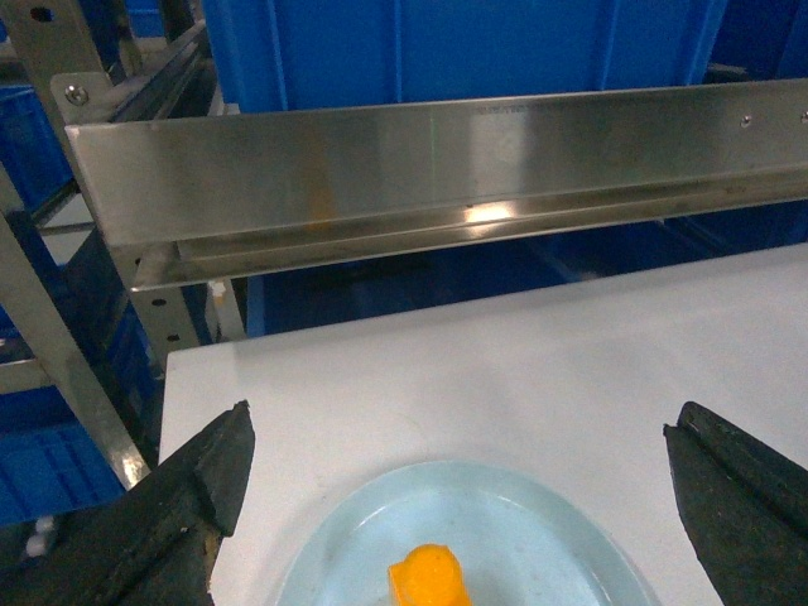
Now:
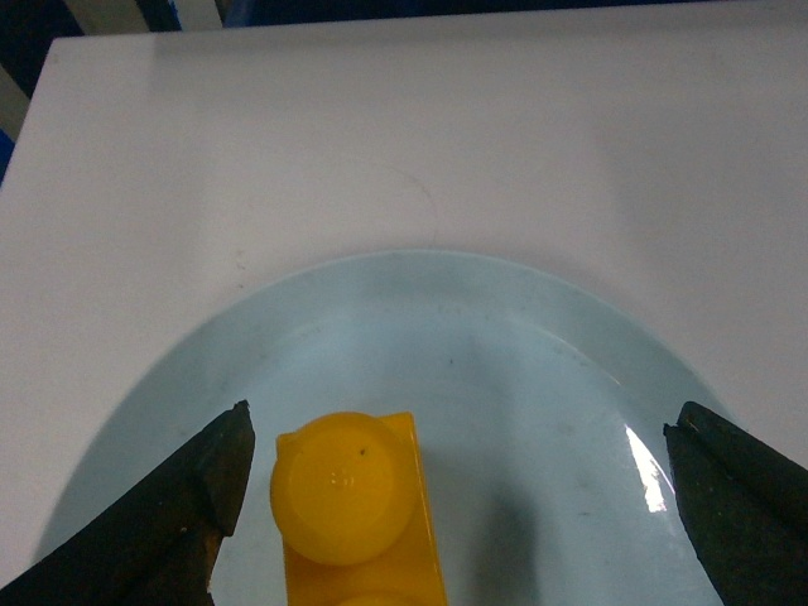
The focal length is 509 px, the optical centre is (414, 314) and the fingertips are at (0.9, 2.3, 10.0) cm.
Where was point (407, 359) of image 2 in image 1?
[428, 524]
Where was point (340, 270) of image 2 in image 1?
[386, 480]
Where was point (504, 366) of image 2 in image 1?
[481, 520]
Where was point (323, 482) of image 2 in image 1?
[425, 572]
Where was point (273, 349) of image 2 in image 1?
[354, 531]
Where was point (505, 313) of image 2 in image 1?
[476, 490]
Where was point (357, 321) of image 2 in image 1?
[398, 507]
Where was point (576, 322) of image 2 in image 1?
[514, 489]
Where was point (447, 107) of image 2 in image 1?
[418, 371]
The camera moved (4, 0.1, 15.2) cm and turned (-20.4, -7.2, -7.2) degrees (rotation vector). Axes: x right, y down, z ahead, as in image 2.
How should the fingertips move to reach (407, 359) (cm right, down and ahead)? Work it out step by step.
In image 1: (428, 524)
Lens distortion: small
With the camera's turn undone = (428, 524) rotated by (20.4, 7.2, 7.2) degrees = (476, 337)
Parallax in x = 476 − 407 = 69 px
Pixels from centre = 476 − 414 = 62 px
Depth = (focal length × move right − pixels from centre × move ahead) ÷ parallax = (509 × 4 − 62 × 15.2) ÷ 69 = (2036 − 942.4) ÷ 69 = 1093.6 ÷ 69 = 15.8 cm
Right of the camera = (x − centre x) × depth ÷ focal length = (407 − 414) × 15.8 ÷ 509 = -0.2 cm
Down from the camera = (y − centre y) × depth ÷ focal length = (359 − 314) × 15.8 ÷ 509 = 1.4 cm
Offset = (right, down, depth) − fingertips = (-0.2, 1.4, 15.8) − (0.9, 2.3, 10.0) = (-1.1, -0.9, 5.8) cm
Would the fingertips close on that exact spot? no
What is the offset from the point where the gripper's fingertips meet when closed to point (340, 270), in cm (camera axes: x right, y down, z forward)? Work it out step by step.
In image 1: (386, 480)
Lens distortion: small
With the camera's turn undone = (386, 480) rotated by (20.4, 7.2, 7.2) degrees = (442, 293)
Parallax in x = 442 − 340 = 102 px
Pixels from centre = 442 − 414 = 28 px
Depth = (focal length × move right − pixels from centre × move ahead) ÷ parallax = (509 × 4 − 28 × 15.2) ÷ 102 = (2036 − 425.6) ÷ 102 = 1610.4 ÷ 102 = 15.8 cm
Right of the camera = (x − centre x) × depth ÷ focal length = (340 − 414) × 15.8 ÷ 509 = -2.3 cm
Down from the camera = (y − centre y) × depth ÷ focal length = (270 − 314) × 15.8 ÷ 509 = -1.4 cm
Offset = (right, down, depth) − fingertips = (-2.3, -1.4, 15.8) − (0.9, 2.3, 10.0) = (-3.2, -3.7, 5.8) cm
Would the fingertips close on that exact spot? no
